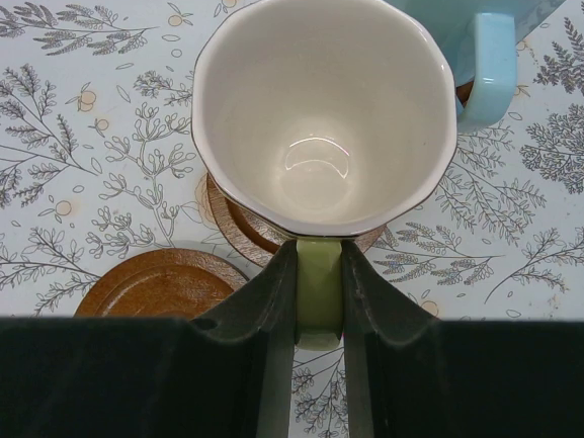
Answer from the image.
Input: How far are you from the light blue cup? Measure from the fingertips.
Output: roughly 0.106 m
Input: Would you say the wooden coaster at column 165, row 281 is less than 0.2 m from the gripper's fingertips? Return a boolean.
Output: true
